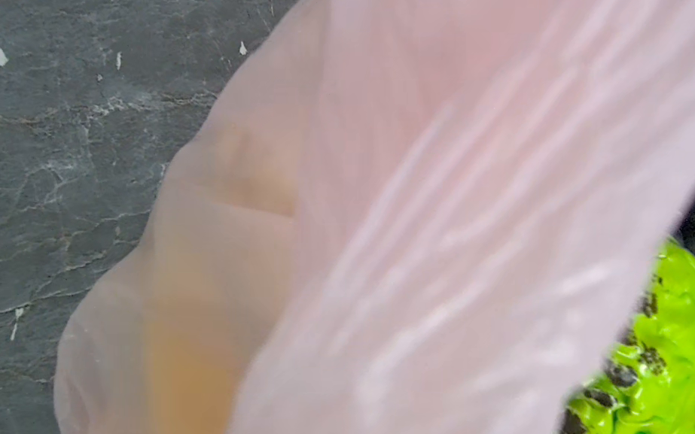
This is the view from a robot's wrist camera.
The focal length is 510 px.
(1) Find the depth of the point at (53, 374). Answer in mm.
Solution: 151 millimeters.
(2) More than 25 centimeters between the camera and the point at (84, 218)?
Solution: No.
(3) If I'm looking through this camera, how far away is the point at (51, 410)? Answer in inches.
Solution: 5.9 inches.
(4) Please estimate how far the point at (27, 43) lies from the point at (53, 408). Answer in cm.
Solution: 10.7 centimeters.
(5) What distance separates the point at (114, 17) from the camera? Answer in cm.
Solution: 18.0 centimeters.
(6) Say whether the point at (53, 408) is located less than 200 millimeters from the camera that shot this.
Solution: Yes.
